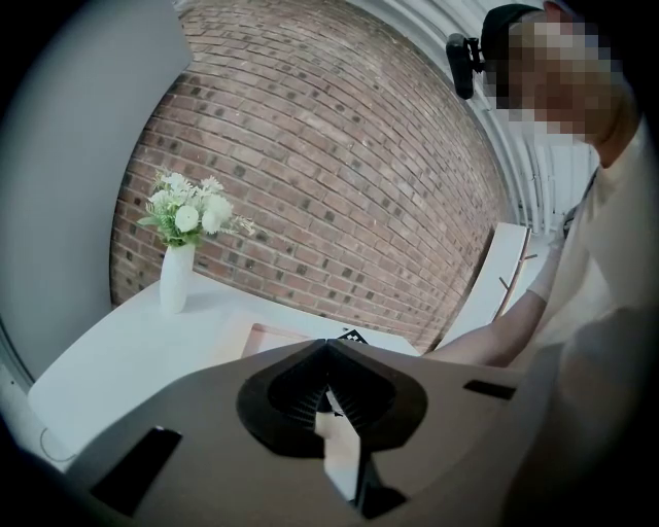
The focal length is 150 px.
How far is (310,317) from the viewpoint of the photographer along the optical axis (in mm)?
640

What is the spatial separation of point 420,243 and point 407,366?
0.85m

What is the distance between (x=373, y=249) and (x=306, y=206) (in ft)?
1.14

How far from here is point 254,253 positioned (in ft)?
1.80

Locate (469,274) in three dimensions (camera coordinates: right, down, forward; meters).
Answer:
(1.183, 0.086, 1.023)

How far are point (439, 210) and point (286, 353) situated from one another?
3.265 ft

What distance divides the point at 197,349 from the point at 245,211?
0.44 metres

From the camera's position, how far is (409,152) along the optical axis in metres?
0.59

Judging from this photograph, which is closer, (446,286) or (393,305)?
(393,305)

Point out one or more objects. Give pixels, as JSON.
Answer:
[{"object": "vase", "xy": [177, 256]}]

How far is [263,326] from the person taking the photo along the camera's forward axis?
1.244ft

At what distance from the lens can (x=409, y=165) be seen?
0.61m

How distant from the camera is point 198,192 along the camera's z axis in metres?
0.24

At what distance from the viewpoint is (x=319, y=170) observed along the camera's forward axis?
0.52 metres

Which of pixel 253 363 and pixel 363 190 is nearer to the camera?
pixel 253 363

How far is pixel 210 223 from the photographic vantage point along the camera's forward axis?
227 millimetres

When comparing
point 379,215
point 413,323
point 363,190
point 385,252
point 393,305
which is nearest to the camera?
point 363,190

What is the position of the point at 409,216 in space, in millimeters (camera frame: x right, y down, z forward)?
(406, -232, 691)
